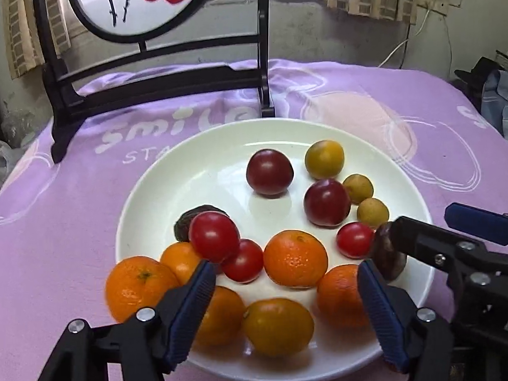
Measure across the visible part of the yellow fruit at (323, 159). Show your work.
Physical size ≈ 3.9 cm
Edges: (304, 162), (344, 157)
Apparent size = √((344 - 304)² + (162 - 157)²) = 40 px
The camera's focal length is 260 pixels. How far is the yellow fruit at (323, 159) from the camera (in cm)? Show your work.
Depth = focal length × physical size / apparent size = 260 × 3.9 / 40 = 25.4 cm
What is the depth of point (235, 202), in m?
0.230
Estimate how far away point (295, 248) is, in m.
0.160
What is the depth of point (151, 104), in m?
0.352
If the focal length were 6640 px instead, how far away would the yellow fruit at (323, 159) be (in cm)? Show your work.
Depth = focal length × physical size / apparent size = 6640 × 3.9 / 40 = 647.4 cm
